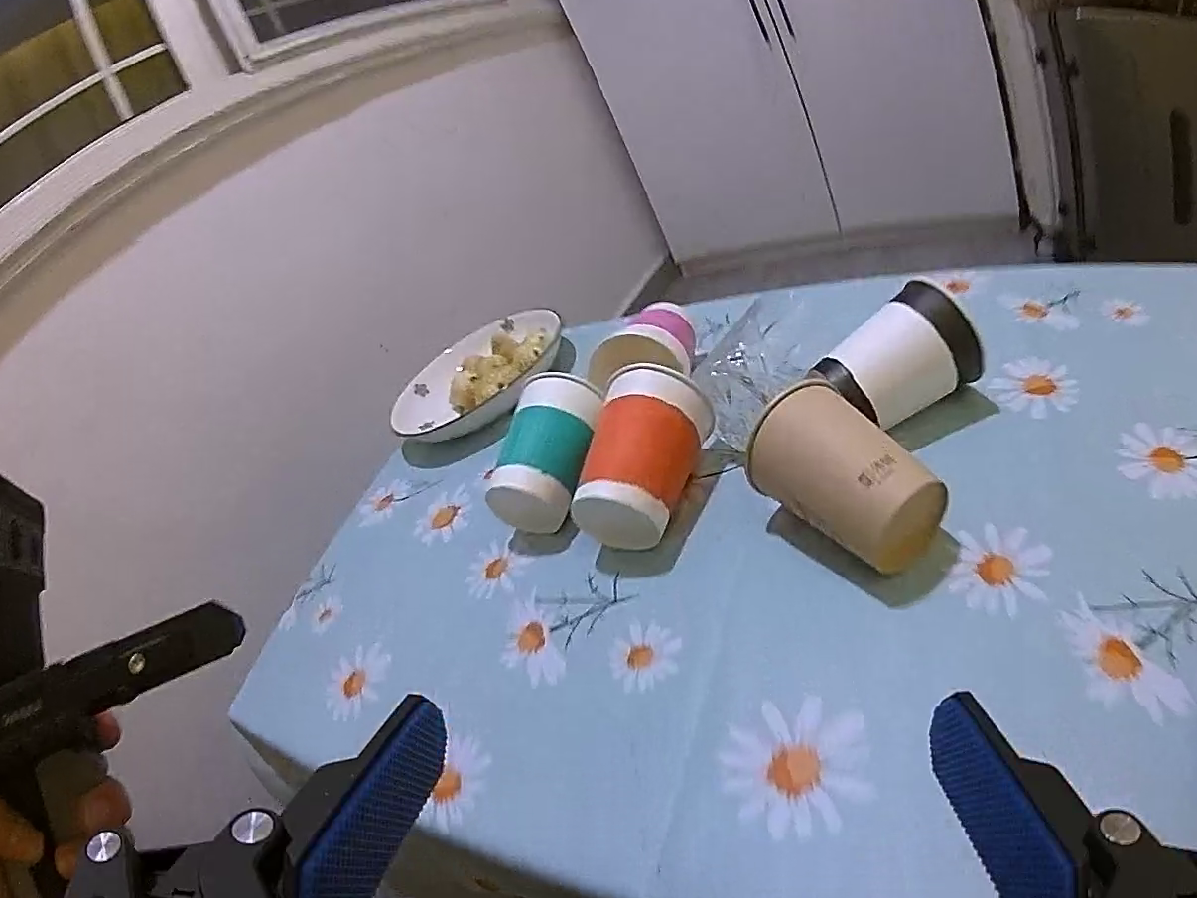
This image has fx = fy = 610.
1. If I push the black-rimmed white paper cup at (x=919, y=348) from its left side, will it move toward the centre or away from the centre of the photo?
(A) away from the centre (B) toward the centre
A
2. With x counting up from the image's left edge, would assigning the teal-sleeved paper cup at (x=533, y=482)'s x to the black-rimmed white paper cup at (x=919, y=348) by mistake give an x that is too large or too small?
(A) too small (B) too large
A
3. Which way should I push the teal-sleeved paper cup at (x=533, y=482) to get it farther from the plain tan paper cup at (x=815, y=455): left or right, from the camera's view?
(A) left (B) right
A
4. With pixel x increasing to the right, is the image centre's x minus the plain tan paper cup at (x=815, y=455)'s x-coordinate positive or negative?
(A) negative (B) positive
A
